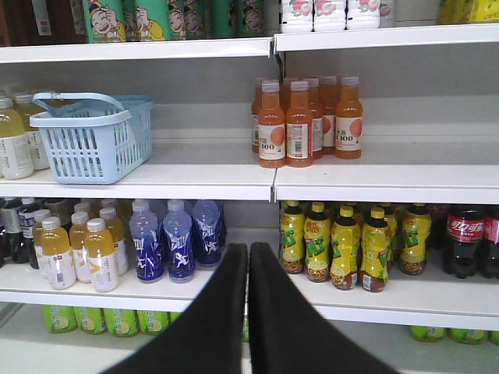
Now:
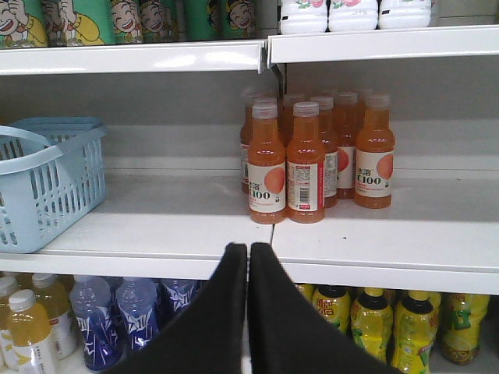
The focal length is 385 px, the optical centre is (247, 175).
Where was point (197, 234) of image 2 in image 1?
[223, 174]
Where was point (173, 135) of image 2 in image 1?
[199, 112]
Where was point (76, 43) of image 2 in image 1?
[148, 39]
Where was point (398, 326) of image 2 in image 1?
[364, 238]
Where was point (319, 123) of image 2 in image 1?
[308, 96]
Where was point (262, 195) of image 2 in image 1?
[268, 147]
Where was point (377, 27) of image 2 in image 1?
[345, 28]
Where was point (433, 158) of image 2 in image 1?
[395, 127]
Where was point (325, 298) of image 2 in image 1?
[313, 221]
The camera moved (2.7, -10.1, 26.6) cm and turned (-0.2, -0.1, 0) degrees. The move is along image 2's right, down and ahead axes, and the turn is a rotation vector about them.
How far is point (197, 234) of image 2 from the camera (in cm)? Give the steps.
In image 1: (223, 174)
Lens distortion: small
With the camera's turn undone = (223, 174) rotated by (0.2, 0.1, 0) degrees = (224, 173)
Disparity in y = 173 - 234 = -61 px
Pixels from centre = 173 - 175 = -2 px
Depth = (focal length * move down - pixels from centre * move ahead) / disparity = (385 * (-10.1) - (-2) * 26.6) / (-61) = (-3888.5 - (-53.2)) / (-61) = -3835.3 / (-61) = 62.9 cm
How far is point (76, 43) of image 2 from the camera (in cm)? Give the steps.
In image 1: (148, 39)
Lens distortion: small
With the camera's turn undone = (148, 39) rotated by (0.2, 0.1, 0) degrees = (149, 38)
Disparity in x = 149 - 76 = 73 px
Pixels from centre = 149 - 247 = -98 px
Depth = (focal length * move right - pixels from centre * move ahead) / disparity = (385 * 2.7 - (-98) * 26.6) / 73 = (1039.5 - (-2606.8)) / 73 = 3646.3 / 73 = 49.9 cm
